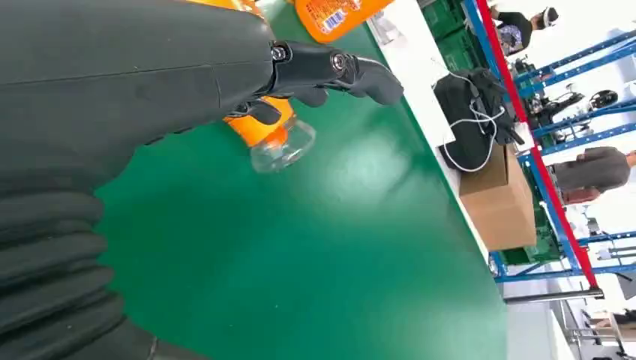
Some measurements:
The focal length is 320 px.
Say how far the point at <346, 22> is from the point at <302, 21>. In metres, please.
0.06m
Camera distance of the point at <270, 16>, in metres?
0.41m
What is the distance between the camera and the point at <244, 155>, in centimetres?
32cm
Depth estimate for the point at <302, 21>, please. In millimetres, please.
463mm
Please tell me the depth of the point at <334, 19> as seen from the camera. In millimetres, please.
448mm
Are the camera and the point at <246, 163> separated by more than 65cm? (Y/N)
N
